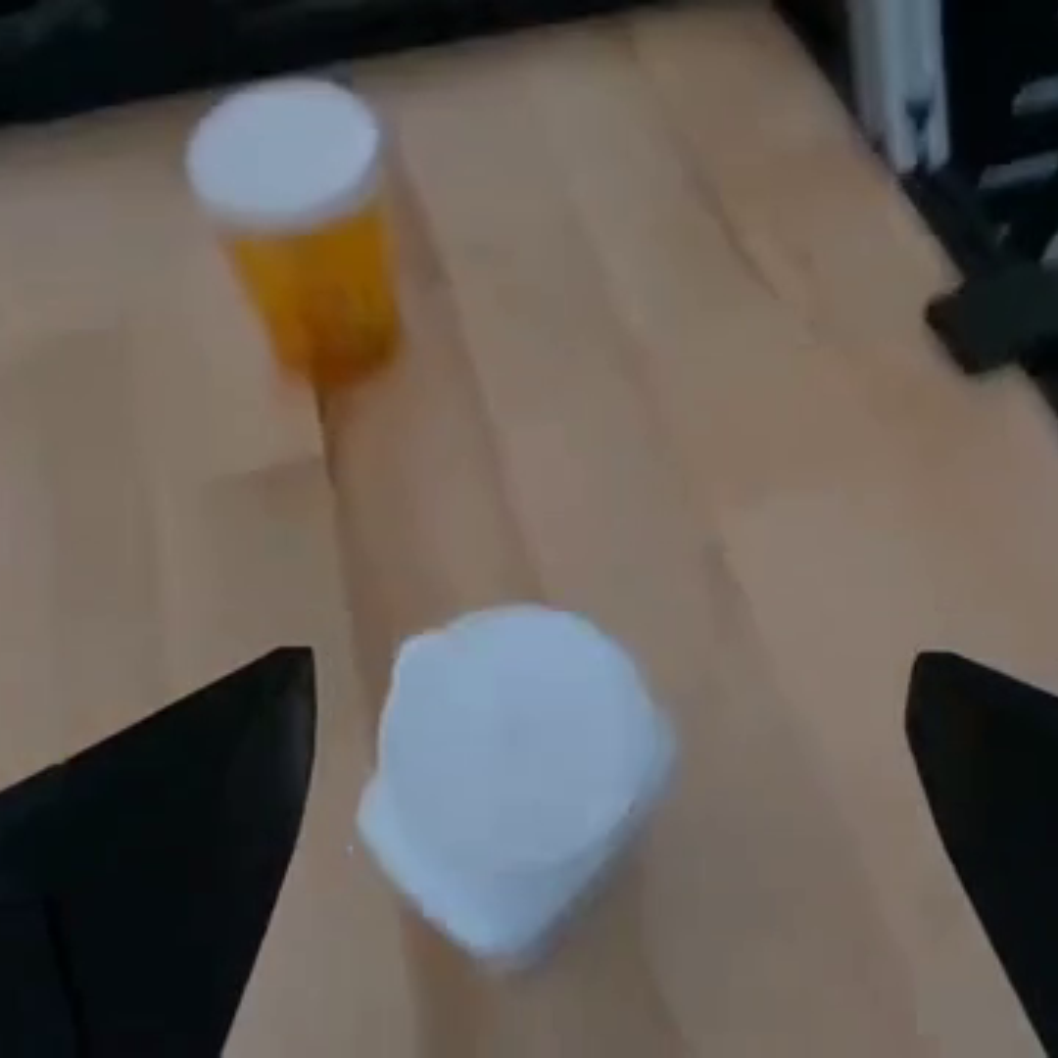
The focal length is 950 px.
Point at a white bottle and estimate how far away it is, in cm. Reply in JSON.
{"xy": [524, 736], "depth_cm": 13.1}
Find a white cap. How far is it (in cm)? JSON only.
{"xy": [289, 136], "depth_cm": 22.0}
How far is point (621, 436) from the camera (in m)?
0.258
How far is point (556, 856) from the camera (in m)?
0.125
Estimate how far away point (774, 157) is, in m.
0.315
